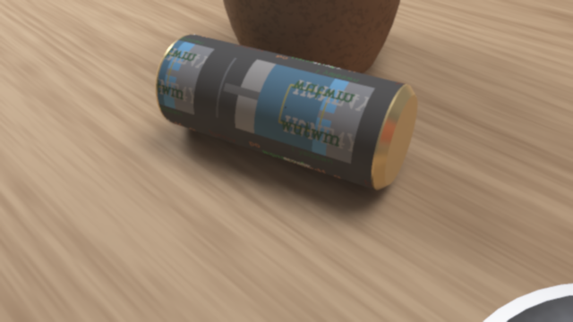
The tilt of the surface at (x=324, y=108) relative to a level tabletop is 41 degrees.
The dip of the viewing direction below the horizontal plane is 41 degrees.
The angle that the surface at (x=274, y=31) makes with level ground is 82 degrees.
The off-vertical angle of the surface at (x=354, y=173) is 13 degrees.
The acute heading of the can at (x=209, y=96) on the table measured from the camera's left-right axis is 29 degrees.
